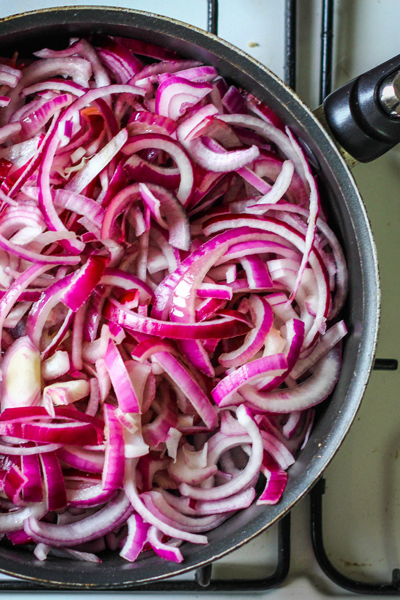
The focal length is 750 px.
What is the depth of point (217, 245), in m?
0.356
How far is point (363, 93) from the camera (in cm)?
34.0
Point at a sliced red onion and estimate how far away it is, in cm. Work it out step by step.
Location: (175, 327)
Edge pixels: (104, 316), (246, 332)
Size in the image = √((246 - 104)² + (332 - 316)²) = 143 px
True size ≈ 6.7 cm
Distance = focal length · true size / size in the image = 750 · 6.7 / 143 = 35.1 cm
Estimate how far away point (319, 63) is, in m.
0.414
